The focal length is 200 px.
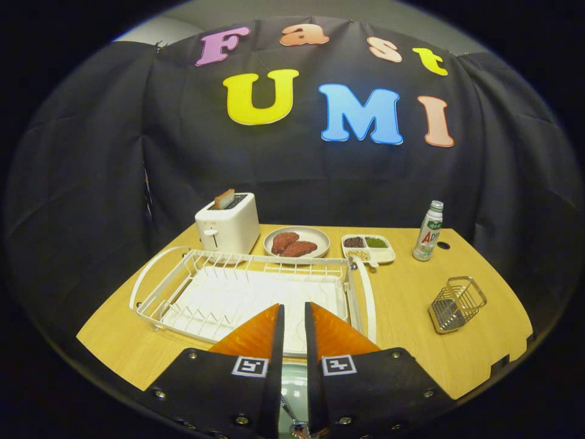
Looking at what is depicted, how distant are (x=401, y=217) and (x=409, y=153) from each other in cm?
33.4

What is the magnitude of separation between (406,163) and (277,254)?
2.273ft

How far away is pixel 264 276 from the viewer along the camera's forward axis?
18.60 inches

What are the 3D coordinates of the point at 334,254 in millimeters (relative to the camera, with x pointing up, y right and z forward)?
(-117, 124, 568)

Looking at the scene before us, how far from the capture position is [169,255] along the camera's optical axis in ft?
1.873

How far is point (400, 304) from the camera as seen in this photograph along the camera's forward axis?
1.157 feet

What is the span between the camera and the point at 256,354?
0.074 metres

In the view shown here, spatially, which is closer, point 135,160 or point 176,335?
point 176,335

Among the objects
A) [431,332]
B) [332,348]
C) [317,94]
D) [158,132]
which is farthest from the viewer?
[158,132]

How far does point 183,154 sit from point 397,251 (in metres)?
0.980

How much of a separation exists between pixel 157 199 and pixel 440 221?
1201 millimetres

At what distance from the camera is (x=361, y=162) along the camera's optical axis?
75.8 cm

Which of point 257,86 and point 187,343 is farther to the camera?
point 257,86

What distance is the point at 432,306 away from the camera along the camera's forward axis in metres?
0.299

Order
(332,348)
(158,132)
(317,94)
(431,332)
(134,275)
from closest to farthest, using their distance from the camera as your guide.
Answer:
(332,348) → (431,332) → (134,275) → (317,94) → (158,132)

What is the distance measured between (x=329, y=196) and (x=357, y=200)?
122 mm

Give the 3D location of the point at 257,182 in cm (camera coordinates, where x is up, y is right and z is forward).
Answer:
(18.1, -14.7, 81.7)

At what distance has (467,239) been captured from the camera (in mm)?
787

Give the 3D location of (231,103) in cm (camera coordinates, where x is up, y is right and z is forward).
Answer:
(58.2, -26.8, 69.9)

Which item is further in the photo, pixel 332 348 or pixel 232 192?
pixel 232 192

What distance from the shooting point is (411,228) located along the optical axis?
0.690 metres

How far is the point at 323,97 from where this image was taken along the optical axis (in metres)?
0.674

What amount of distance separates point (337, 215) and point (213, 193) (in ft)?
1.841
